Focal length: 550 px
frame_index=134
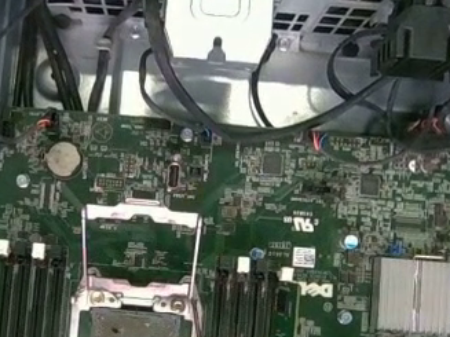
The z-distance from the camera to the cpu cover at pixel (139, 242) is 314 mm.
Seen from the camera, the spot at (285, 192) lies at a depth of 328 mm.
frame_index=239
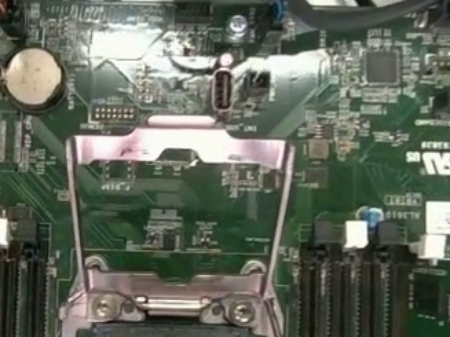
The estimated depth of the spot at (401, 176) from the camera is 200 mm.
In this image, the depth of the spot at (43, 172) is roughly 186 mm.
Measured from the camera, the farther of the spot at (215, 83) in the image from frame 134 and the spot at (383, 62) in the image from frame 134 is the spot at (215, 83) in the image from frame 134.
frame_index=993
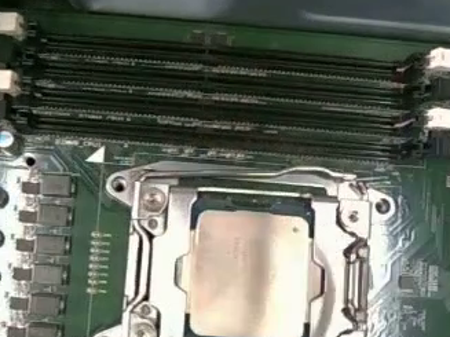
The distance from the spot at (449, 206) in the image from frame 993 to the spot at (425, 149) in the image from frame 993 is 28 mm.
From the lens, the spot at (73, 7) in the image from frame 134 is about 327 mm away.
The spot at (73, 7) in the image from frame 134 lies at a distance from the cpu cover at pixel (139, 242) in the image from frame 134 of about 147 mm.
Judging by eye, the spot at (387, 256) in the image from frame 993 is 200 mm from the camera.
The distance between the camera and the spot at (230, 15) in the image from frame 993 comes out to 204 mm.
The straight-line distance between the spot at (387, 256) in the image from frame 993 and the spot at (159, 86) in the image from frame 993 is 101 mm.
